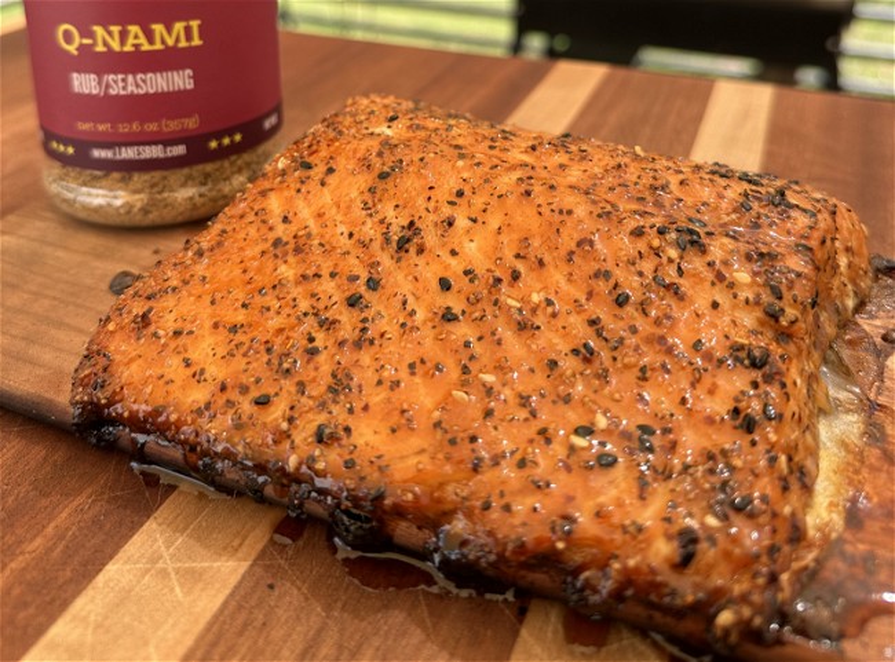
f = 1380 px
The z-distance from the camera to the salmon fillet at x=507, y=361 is 13 inches.
